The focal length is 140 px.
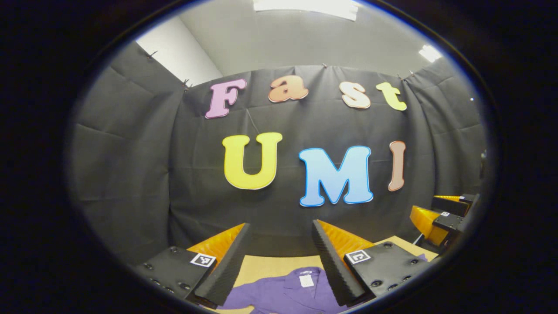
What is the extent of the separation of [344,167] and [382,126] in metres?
0.43

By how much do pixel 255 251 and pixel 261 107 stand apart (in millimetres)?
1016

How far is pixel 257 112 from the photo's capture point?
2.735 feet

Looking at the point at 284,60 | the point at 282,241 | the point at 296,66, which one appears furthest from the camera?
the point at 284,60

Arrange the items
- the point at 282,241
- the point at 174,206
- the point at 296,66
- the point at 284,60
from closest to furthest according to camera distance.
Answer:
the point at 282,241, the point at 174,206, the point at 296,66, the point at 284,60

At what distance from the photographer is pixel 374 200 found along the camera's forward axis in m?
0.61

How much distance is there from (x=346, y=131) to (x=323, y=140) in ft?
0.54

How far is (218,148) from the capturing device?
804mm

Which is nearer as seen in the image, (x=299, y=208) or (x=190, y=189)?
(x=299, y=208)

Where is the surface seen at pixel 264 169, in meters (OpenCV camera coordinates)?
(-0.079, 0.067, 0.729)

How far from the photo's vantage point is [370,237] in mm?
568

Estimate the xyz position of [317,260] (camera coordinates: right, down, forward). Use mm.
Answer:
(211, 636, 539)

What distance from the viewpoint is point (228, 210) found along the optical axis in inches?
27.44

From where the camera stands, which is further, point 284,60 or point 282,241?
point 284,60

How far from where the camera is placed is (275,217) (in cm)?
65.8

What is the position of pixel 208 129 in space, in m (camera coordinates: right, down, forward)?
(-0.497, -0.234, 0.855)

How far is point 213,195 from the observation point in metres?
0.73

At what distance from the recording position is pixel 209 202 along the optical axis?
72.3 cm

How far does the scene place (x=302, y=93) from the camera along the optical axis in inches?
31.44

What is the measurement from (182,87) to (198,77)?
1.18 metres

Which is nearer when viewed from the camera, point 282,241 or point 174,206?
point 282,241

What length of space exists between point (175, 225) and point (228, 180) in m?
0.67

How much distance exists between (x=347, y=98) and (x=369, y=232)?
0.97 metres
